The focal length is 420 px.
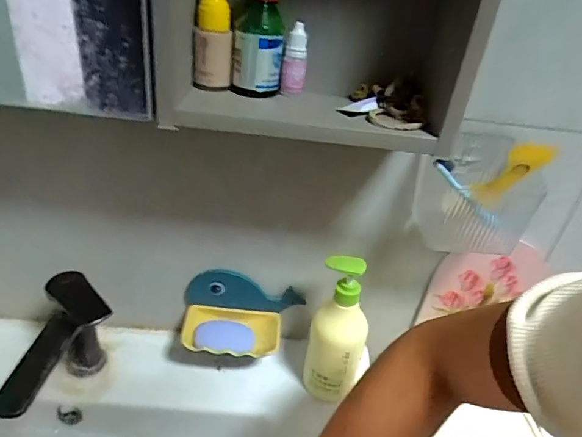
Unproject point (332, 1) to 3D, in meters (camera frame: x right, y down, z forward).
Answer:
(0.032, -0.170, 0.333)

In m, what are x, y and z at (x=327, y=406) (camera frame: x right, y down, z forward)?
(0.049, 0.251, 0.568)

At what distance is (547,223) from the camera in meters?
0.548

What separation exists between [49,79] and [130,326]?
63.7cm

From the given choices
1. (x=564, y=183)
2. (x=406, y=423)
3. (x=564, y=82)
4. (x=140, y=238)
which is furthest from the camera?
(x=140, y=238)

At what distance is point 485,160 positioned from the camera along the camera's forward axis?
496mm

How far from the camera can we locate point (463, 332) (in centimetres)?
33.4

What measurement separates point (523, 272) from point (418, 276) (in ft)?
0.464

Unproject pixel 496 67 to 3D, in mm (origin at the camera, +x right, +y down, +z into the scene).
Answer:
(195, -143, 401)

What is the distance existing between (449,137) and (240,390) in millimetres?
425

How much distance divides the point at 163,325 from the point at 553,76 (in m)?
0.593

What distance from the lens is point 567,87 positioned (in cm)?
46.3

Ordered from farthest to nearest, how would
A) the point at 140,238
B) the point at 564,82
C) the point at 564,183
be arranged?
the point at 140,238
the point at 564,183
the point at 564,82

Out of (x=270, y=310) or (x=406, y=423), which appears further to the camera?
(x=270, y=310)

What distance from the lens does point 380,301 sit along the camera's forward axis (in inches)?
24.61

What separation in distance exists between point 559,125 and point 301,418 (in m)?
0.483

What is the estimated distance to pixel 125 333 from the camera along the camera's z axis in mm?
616

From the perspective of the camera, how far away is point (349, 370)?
537 mm

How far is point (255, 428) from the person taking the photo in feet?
1.824

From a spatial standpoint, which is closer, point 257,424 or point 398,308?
point 257,424

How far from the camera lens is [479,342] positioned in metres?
0.317

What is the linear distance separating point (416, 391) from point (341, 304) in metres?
0.183
